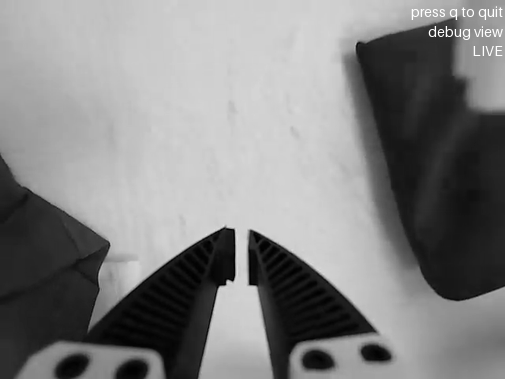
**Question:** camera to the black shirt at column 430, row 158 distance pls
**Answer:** Roughly 214 mm

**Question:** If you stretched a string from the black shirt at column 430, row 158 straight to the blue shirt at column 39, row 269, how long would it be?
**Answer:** Roughly 245 mm

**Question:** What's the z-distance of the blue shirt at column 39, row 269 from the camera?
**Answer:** Roughly 217 mm

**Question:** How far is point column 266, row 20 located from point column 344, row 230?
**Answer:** Roughly 138 mm

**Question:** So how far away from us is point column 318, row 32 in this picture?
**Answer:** Roughly 207 mm

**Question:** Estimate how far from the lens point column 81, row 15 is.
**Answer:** Roughly 210 mm

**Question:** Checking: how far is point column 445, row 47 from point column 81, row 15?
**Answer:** Roughly 211 mm

